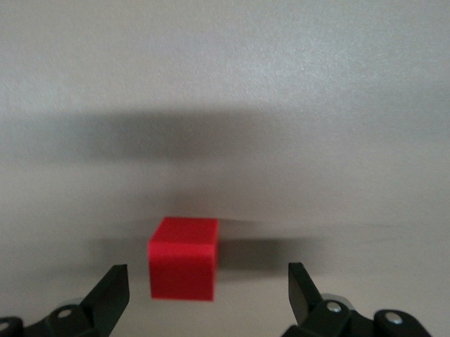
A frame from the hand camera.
[request] Give the lateral move that would center the gripper on the red cube. I need it in millimeters. Answer in a sentence.
[reply] That's 12 mm left.
[request] which way in the cam pic up or down so the jaws face the red cube
Tell me briefly.
[reply] Up.
